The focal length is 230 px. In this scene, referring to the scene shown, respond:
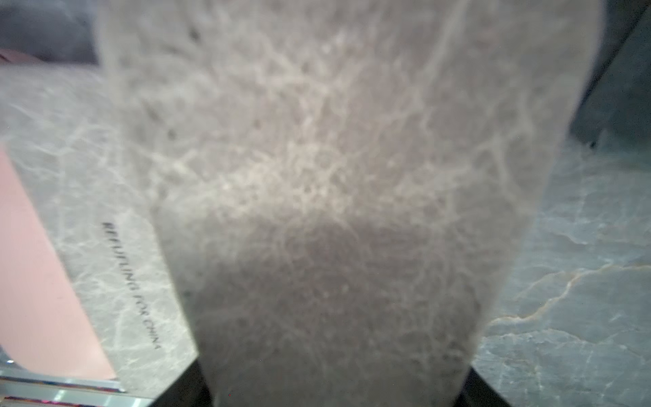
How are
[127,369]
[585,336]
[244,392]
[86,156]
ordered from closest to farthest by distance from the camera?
[244,392]
[86,156]
[127,369]
[585,336]

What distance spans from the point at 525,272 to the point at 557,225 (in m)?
0.029

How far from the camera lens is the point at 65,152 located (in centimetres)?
7.7

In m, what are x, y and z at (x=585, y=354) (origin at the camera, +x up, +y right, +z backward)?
(-0.095, 0.168, -0.148)

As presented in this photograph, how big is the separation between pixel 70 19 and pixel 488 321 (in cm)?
25.2

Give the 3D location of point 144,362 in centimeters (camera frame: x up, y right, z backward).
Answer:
(-7.8, -9.3, -11.7)

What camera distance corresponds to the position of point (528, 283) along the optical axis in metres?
0.130

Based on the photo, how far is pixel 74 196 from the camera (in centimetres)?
8.2

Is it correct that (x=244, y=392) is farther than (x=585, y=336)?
No

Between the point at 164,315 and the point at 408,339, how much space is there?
0.113 m

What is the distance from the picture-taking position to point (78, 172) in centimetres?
7.9

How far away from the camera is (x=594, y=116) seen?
97 millimetres

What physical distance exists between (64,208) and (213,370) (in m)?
0.085

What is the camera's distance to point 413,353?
0.051 metres

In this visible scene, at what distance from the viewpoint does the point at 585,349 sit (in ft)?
0.479

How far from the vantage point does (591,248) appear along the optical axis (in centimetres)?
12.0

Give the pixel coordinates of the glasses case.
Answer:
(335, 158)

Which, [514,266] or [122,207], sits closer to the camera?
[122,207]
